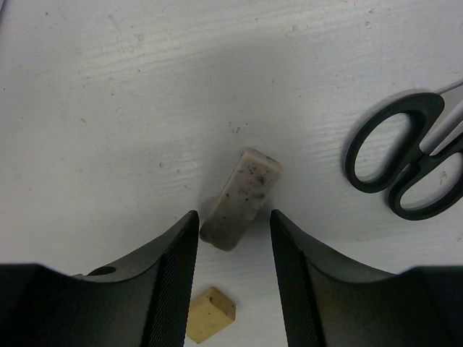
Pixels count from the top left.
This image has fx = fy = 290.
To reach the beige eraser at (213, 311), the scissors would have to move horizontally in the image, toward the left.
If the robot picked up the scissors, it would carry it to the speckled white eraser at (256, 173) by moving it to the left in the frame.
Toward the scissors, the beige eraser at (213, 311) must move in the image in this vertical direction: up.
